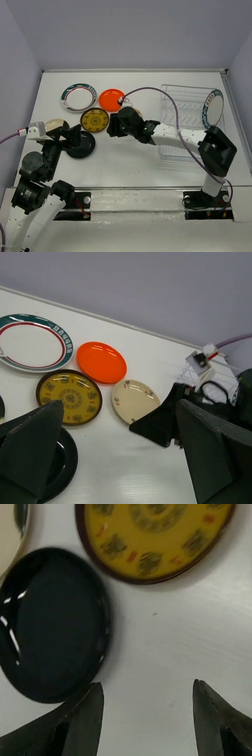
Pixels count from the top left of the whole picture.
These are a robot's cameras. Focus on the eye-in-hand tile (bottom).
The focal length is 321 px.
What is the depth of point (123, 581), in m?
0.271
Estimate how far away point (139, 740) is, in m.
0.280
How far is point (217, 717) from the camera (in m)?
0.099
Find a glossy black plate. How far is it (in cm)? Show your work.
Pixel: (50, 624)
Edge pixels: (52, 547), (52, 703)
Size in the image = 703 - 547 = 156 px
Real size: about 15.2 cm
Distance from the camera = focal length * real size / size in the image = 321 * 15.2 / 156 = 31.3 cm
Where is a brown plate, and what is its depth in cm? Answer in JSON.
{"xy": [158, 509], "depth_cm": 26.6}
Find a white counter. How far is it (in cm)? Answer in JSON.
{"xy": [166, 655], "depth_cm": 26.7}
